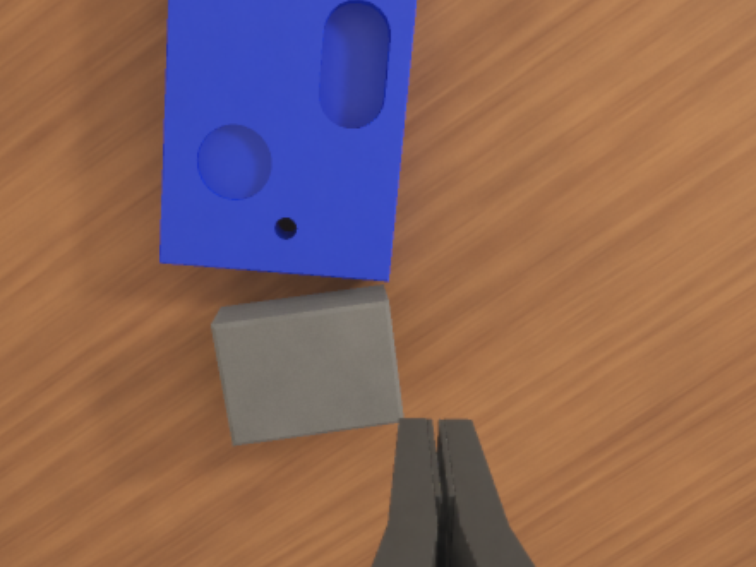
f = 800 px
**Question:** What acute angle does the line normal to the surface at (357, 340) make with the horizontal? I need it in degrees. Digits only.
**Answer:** 90

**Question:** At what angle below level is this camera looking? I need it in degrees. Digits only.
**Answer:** 78

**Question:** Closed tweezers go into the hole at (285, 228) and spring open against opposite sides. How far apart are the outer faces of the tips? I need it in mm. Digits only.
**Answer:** 8

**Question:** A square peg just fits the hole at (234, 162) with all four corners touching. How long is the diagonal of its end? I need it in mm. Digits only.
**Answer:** 25

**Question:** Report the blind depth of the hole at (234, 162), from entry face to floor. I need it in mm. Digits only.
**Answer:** 3

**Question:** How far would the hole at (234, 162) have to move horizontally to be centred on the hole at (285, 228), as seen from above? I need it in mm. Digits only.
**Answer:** 27

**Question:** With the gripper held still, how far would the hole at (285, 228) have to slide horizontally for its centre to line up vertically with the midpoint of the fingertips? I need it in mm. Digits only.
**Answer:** 38

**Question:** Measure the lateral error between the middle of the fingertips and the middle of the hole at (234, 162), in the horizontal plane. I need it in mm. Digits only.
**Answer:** 65

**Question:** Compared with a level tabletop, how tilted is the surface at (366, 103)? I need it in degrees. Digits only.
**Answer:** 0

